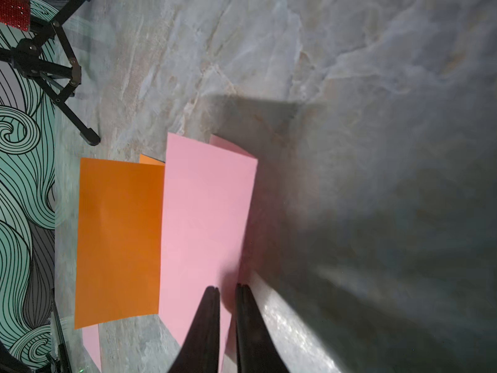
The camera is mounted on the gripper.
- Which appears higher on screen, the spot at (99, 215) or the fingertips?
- In the image, the spot at (99, 215) appears higher than the fingertips.
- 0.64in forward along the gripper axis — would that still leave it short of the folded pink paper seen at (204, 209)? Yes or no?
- Yes
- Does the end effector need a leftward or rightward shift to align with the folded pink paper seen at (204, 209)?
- Pretty sure it's left.
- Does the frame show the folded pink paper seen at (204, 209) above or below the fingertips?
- The folded pink paper seen at (204, 209) appears above the fingertips in the frame.
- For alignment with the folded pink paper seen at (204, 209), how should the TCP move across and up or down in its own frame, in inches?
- The gripper should go 0.5in left and 0.9in up.
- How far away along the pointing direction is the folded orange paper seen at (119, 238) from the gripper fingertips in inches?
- 1.9in or so.
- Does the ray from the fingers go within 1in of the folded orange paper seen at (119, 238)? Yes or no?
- No
